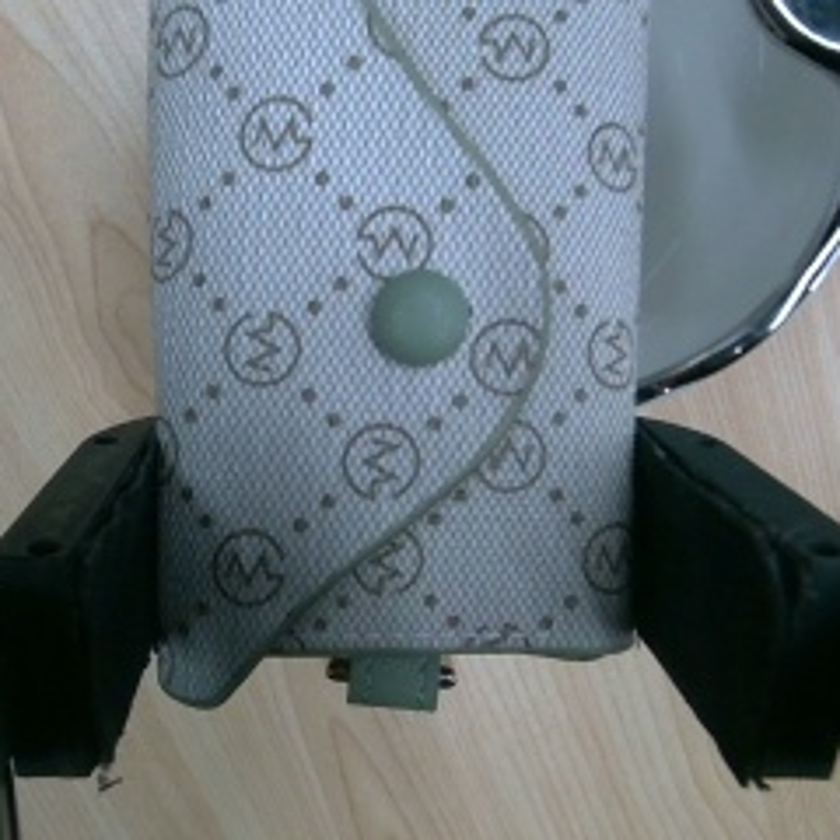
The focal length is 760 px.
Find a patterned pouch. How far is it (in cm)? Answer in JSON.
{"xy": [400, 330], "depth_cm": 8.3}
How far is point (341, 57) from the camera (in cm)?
8.3
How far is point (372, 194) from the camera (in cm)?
8.4
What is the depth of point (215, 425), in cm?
8.6
